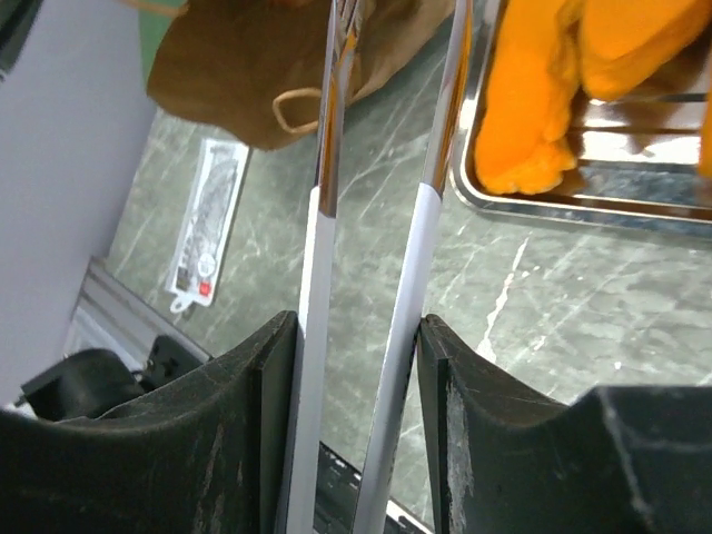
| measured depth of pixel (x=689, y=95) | 281 mm |
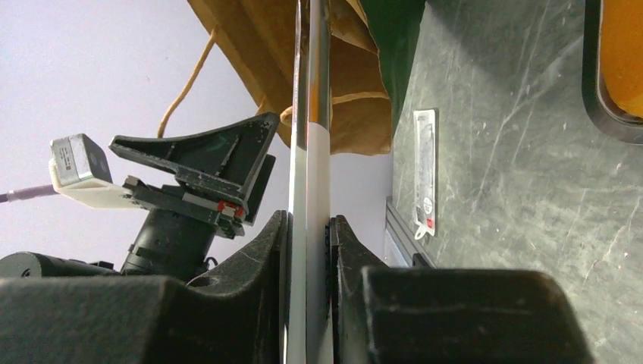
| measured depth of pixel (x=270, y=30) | 273 mm |
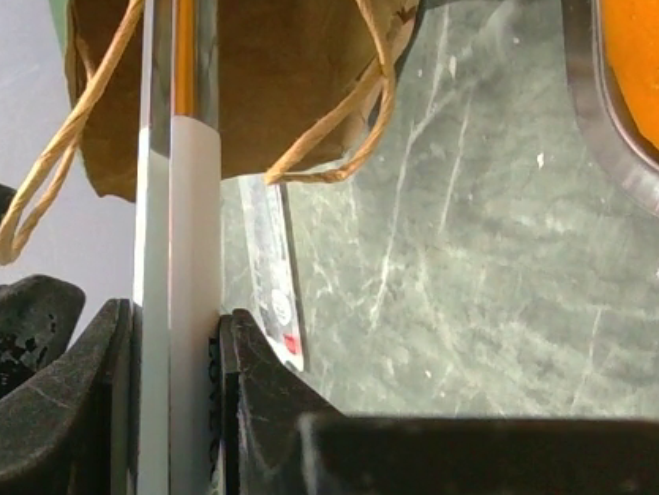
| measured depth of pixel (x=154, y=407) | 119 mm |
